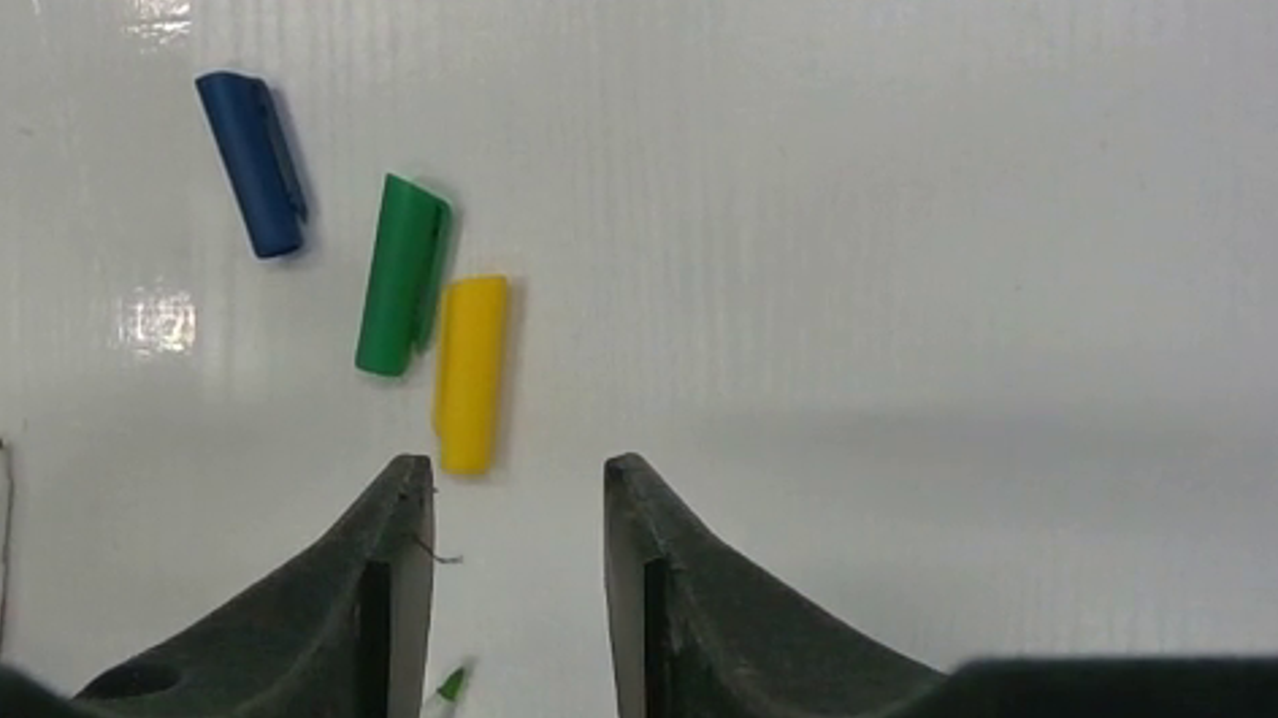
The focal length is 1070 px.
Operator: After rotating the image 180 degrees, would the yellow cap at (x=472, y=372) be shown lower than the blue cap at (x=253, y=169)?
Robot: No
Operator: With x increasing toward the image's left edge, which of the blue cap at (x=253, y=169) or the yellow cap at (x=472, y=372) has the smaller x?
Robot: The yellow cap
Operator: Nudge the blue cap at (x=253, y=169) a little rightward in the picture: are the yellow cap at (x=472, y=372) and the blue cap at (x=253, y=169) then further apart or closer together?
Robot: Closer together
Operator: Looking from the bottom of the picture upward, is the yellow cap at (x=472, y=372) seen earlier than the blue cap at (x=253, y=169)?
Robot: Yes
